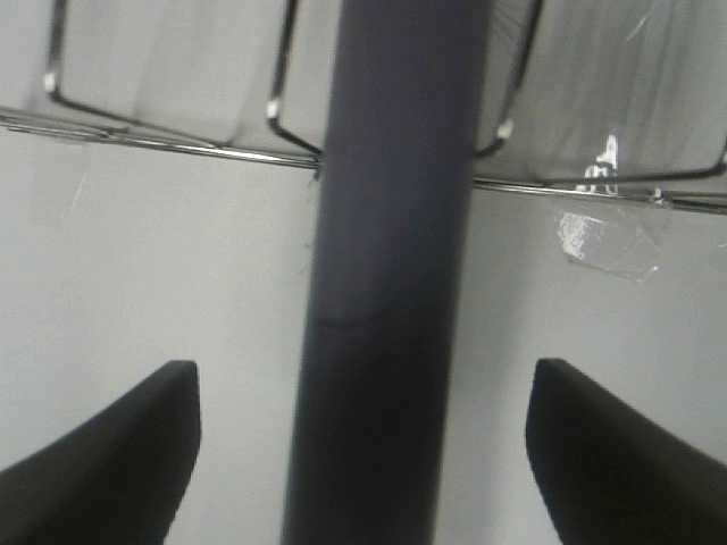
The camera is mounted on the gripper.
i need the depth for pixel (106, 160)
Use m. about 0.206 m
Q: distance between pixel (106, 160) and pixel (493, 128)? Use m. about 0.138 m
If I'm looking through this camera, how far away is pixel (493, 128)? Use m. about 0.196 m
